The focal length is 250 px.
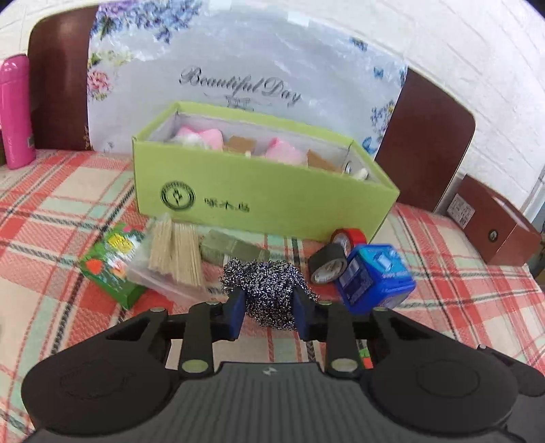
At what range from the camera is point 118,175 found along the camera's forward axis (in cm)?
29.4

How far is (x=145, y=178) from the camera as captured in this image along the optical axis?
0.221 meters

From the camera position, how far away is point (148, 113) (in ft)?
1.039

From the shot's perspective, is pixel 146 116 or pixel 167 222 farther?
pixel 146 116

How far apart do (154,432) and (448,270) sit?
1.386 feet

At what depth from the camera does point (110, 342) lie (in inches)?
2.47

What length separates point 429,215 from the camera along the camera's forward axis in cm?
44.1

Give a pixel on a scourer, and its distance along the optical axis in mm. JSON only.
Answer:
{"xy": [269, 290], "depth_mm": 139}

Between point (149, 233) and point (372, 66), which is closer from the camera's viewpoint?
point (149, 233)

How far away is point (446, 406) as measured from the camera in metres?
0.037

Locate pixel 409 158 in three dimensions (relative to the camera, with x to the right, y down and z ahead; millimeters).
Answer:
(256, -132, 397)

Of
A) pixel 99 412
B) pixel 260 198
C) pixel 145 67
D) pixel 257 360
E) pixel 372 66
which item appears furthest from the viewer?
pixel 372 66

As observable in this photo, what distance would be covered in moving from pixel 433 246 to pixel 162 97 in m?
0.482

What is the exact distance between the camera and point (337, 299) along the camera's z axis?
238 millimetres

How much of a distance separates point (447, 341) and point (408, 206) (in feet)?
1.469

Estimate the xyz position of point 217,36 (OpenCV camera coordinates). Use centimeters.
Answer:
(-6.8, -25.7, 25.8)

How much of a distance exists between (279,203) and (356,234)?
8.5cm

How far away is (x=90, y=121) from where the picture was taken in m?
0.304
